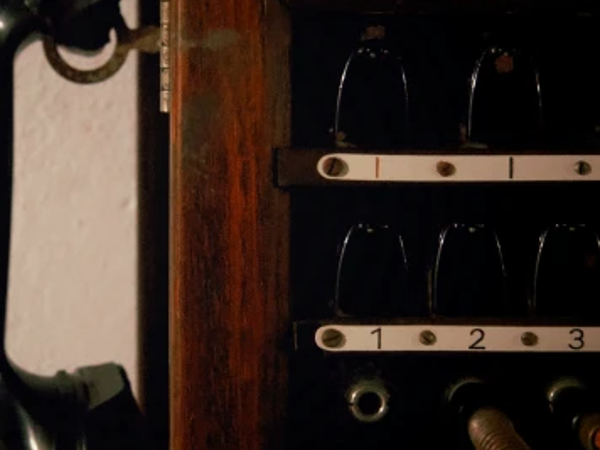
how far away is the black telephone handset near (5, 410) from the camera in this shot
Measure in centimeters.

About 56.1 cm

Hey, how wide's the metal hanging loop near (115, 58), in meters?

About 0.023 m

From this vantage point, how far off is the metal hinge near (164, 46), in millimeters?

About 536 mm

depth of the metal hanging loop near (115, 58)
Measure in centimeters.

About 58.3 cm

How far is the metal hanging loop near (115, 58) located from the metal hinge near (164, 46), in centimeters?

About 5.0 cm

